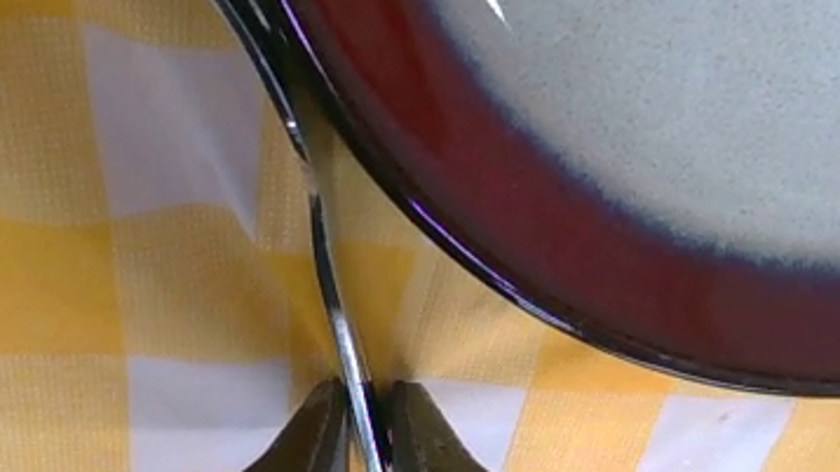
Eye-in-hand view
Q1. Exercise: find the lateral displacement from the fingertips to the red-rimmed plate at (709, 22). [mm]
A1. 42 to the right

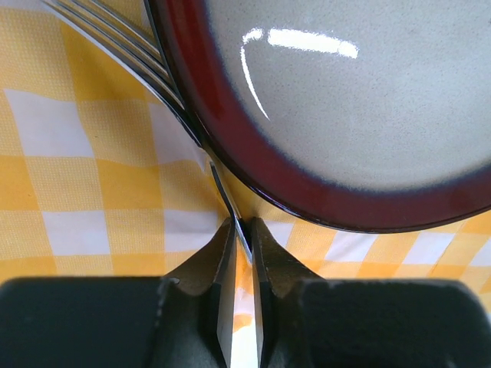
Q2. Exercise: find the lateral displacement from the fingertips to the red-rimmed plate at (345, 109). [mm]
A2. 39 to the right

